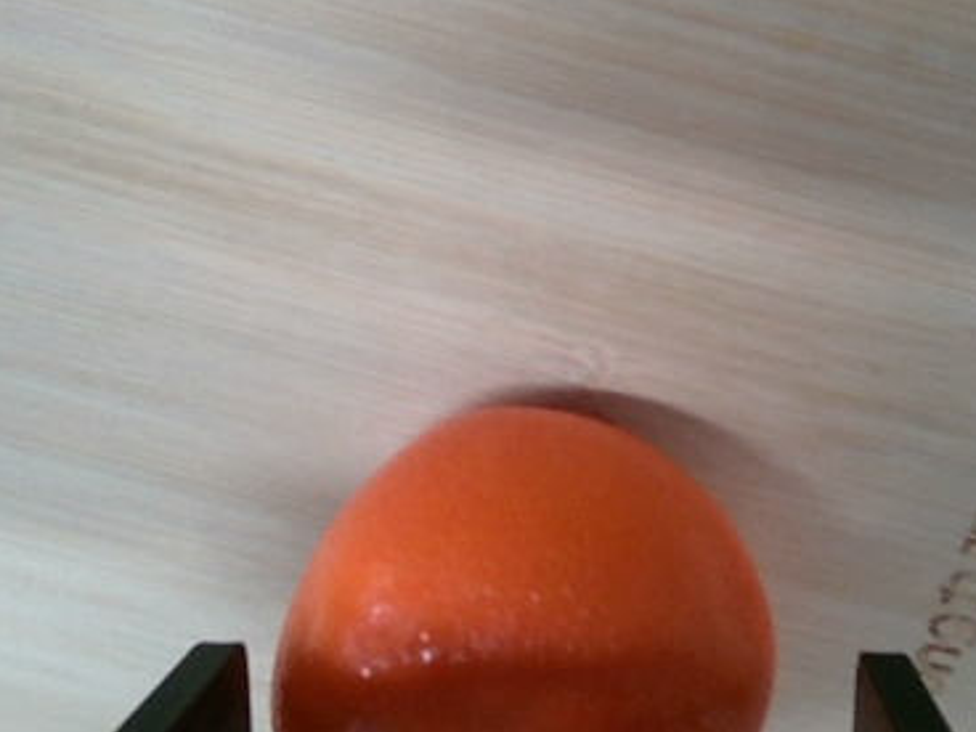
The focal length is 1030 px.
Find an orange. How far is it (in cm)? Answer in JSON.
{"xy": [523, 667], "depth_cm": 13.1}
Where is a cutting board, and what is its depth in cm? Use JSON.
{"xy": [247, 110], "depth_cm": 15.6}
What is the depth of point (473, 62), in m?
0.15
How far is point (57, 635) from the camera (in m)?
0.21
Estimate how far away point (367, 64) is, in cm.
15.1
